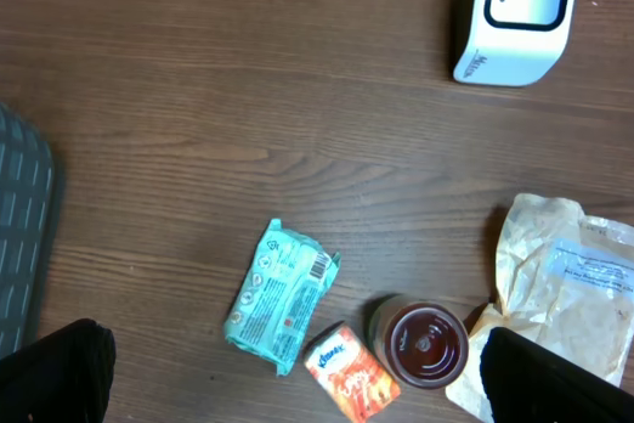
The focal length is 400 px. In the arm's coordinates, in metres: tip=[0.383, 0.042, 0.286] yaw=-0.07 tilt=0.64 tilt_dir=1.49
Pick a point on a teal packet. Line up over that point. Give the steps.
Teal packet: at (290, 275)
Spot straight below the gripper: (290, 296)
Error right in the image: about 0.001 m
Error up in the image: about 0.019 m
Image right, in the arm's axes = (cos(yaw), sin(yaw)) = (cos(-0.07), sin(-0.07)) = (0.998, -0.070)
Image up, in the arm's axes = (-sin(yaw), cos(yaw)) = (0.070, 0.998)
Move = error right * image right + error up * image up = 0.001 * (0.998, -0.070) + 0.019 * (0.070, 0.998) = (0.002, 0.019) m
Goal = tip + move = (0.383, 0.042) + (0.002, 0.019) = (0.385, 0.061) m
Distance to move = sqrt(0.002^2 + 0.019^2) = 0.019 m
Lined up already (within 0.02 m)? 0.019 < 0.02, so yes
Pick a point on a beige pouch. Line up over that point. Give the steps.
Beige pouch: at (586, 266)
Spot straight below the gripper: (290, 296)
Error right in the image: about 0.249 m
Error up in the image: about 0.026 m
Image right, in the arm's axes = (cos(yaw), sin(yaw)) = (cos(-0.07), sin(-0.07)) = (0.998, -0.070)
Image up, in the arm's axes = (-sin(yaw), cos(yaw)) = (0.070, 0.998)
Move = error right * image right + error up * image up = 0.249 * (0.998, -0.070) + 0.026 * (0.070, 0.998) = (0.250, 0.009) m
Goal = tip + move = (0.383, 0.042) + (0.250, 0.009) = (0.633, 0.051) m
Distance to move = sqrt(0.250^2 + 0.009^2) = 0.250 m
Lined up already (within 0.02 m)? 0.250 >= 0.02, so no
